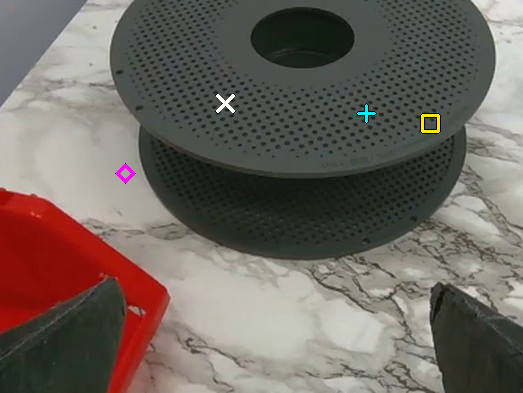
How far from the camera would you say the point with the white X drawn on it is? 25.9 cm
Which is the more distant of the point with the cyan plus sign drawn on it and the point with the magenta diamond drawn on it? the point with the magenta diamond drawn on it
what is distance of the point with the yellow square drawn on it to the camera 24.3 cm
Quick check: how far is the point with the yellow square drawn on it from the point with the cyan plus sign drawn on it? 2.9 cm
